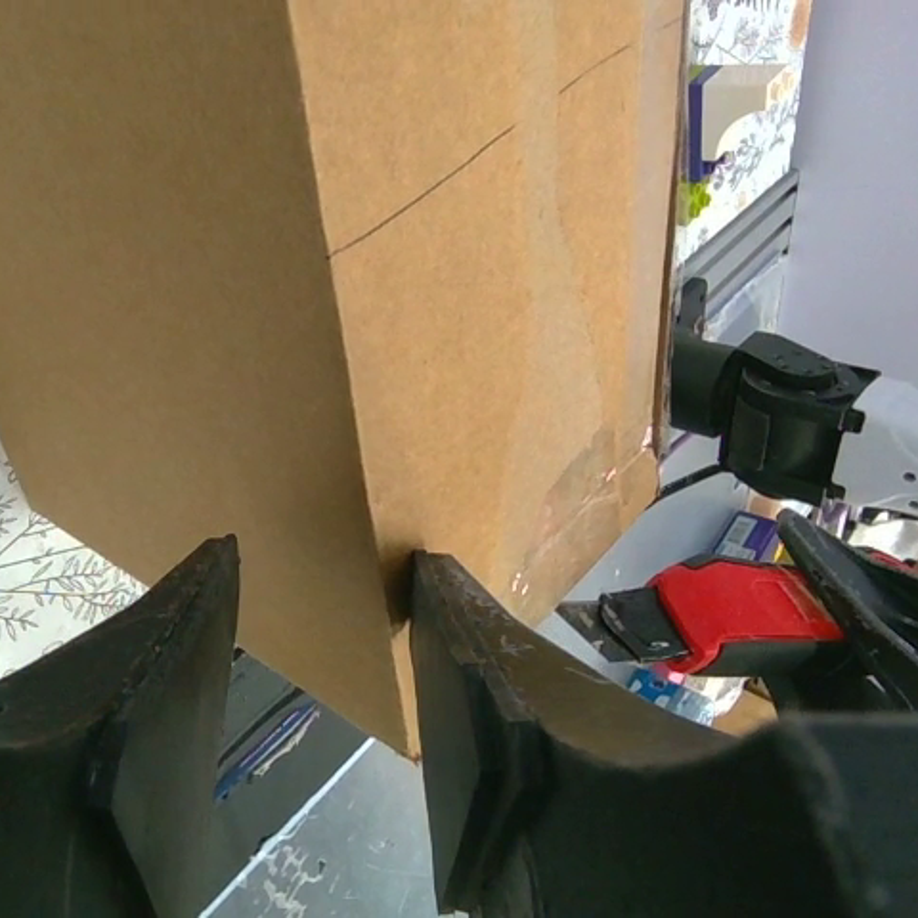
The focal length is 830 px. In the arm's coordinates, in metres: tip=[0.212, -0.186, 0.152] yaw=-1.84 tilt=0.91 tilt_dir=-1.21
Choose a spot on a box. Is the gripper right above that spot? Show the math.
Box: at (291, 215)
Where the gripper would land: (306, 561)
Gap right in the picture ≈ -0.015 m
Gap up in the picture ≈ 0.063 m
Picture right, in the arm's axes = (cos(yaw), sin(yaw)) = (cos(-1.84), sin(-1.84)) = (-0.266, -0.964)
Picture up, in the arm's axes = (-sin(yaw), cos(yaw)) = (0.964, -0.266)
Move = gap right · picture right + gap up · picture up = -0.015 · (-0.266, -0.964) + 0.063 · (0.964, -0.266) = (0.065, -0.002) m
Target = tip + move = (0.212, -0.186) + (0.065, -0.002) = (0.277, -0.188) m
Length of the move = √(0.065² + (-0.002)²) = 0.065 m
Lined up (within 0.02 m)? 0.065 ≥ 0.02, so no
